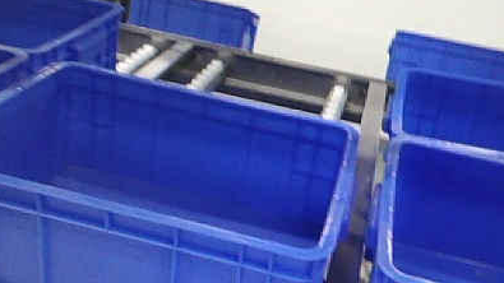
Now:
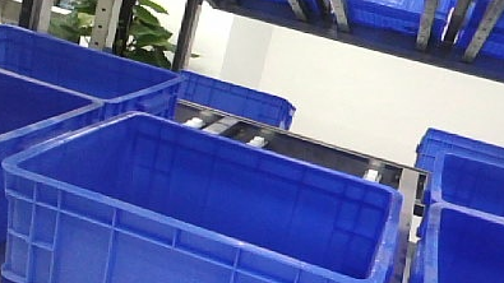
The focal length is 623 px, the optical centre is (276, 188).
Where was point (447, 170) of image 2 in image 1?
[411, 89]
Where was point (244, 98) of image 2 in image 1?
[202, 12]
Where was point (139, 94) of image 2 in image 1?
[69, 38]
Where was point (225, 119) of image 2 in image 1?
[178, 44]
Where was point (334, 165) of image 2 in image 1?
[299, 85]
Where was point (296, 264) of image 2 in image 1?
[239, 240]
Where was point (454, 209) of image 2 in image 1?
[415, 142]
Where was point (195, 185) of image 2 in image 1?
[140, 138]
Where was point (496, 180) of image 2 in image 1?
[464, 94]
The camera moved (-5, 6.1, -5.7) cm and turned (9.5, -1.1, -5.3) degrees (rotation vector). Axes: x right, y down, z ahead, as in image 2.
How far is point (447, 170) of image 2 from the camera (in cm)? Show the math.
Same point in image 1: (411, 89)
Lens distortion: small
With the camera's turn undone = (411, 89) rotated by (-9.5, 1.1, 5.3) degrees = (426, 206)
Shift in y = 206 - 170 = 36 px
Pixels from centre = 206 - 188 = 18 px
Depth = (focal length · move down - pixels from centre · move ahead) / shift = (623 · 6.1 - 18 · (-5.7)) / 36 = (3800.3 - (-102.6)) / 36 = 3902.9 / 36 = 108.4 cm
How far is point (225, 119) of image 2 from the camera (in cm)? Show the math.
Same point in image 1: (178, 44)
Lens distortion: small
With the camera's turn undone = (178, 44) rotated by (-9.5, 1.1, 5.3) degrees = (201, 142)
Shift in x = 201 - 225 = -24 px
Pixels from centre = 201 - 276 = -75 px
Depth = (focal length · move right - pixels from centre · move ahead) / shift = (623 · (-5) - (-75) · (-5.7)) / (-24) = (-3115 - 427.5) / (-24) = -3542.5 / (-24) = 147.6 cm
